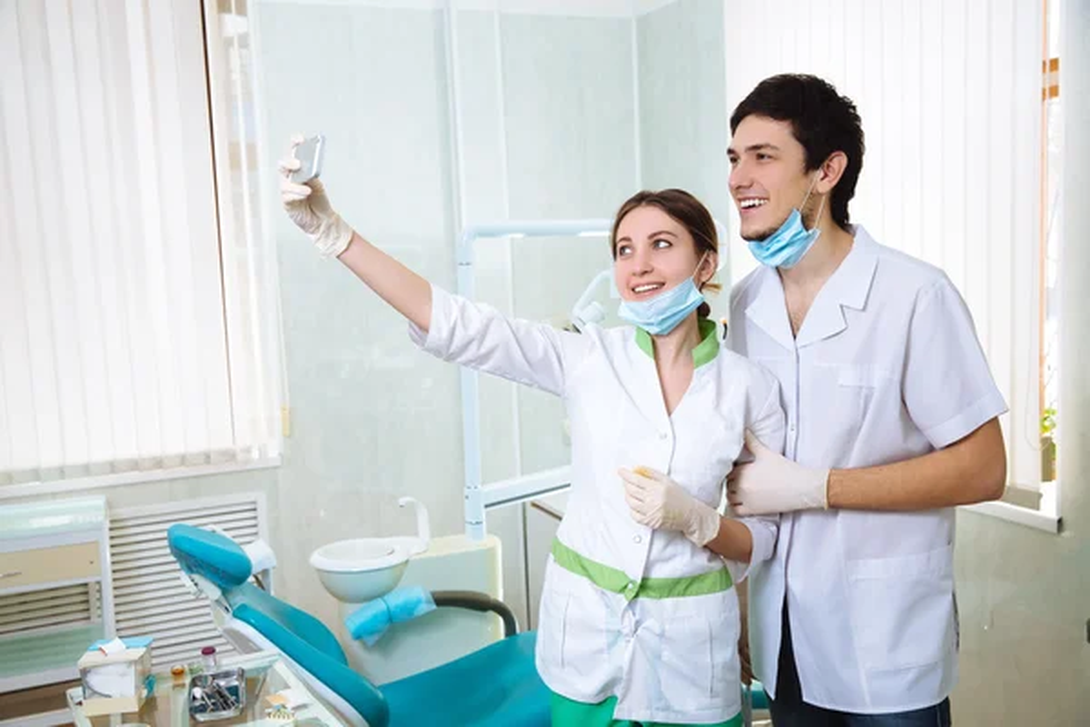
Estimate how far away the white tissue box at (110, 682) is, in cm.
160.8
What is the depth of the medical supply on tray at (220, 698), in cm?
162.6
